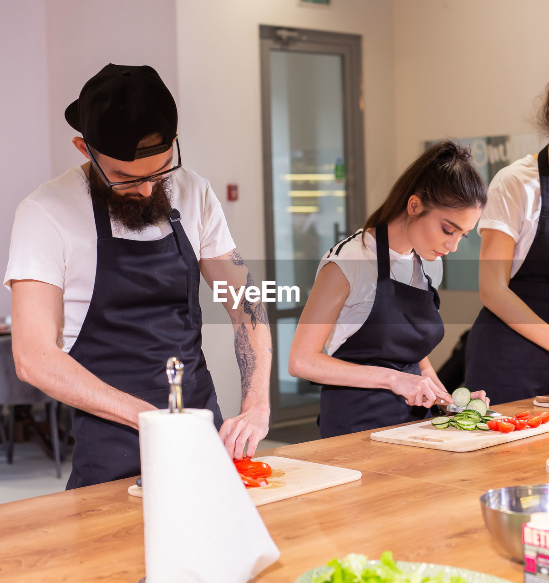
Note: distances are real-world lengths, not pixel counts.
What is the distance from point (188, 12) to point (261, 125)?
2.87 feet

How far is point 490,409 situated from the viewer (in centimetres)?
204

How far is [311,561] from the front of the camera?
1025mm

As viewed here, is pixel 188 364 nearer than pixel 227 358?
Yes

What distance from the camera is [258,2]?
16.4 feet

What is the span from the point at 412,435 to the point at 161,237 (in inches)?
30.7

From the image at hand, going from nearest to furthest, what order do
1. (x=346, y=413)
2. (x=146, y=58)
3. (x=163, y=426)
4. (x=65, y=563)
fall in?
(x=163, y=426), (x=65, y=563), (x=346, y=413), (x=146, y=58)

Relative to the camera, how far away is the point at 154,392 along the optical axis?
5.66 feet

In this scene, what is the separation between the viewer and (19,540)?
1136 mm

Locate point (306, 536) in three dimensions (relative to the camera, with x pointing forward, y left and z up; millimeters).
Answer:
(1119, -48, -373)

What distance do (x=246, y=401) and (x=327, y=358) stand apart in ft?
1.42

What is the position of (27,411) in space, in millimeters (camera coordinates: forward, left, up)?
(5480, 1843, -895)

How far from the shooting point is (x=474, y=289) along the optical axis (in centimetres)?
519

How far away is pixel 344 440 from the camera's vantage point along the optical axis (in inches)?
70.1

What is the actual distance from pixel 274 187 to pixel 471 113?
149 cm

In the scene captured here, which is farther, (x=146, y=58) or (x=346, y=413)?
(x=146, y=58)

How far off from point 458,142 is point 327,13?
11.6 feet

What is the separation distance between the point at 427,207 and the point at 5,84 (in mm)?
5130

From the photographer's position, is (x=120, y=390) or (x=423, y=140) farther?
(x=423, y=140)

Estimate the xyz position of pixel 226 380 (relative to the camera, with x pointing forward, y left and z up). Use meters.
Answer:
(4.89, 0.32, -0.59)

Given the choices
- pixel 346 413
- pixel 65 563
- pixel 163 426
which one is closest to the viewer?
pixel 163 426

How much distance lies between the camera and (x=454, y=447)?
5.41 ft

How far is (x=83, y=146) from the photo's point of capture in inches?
65.7
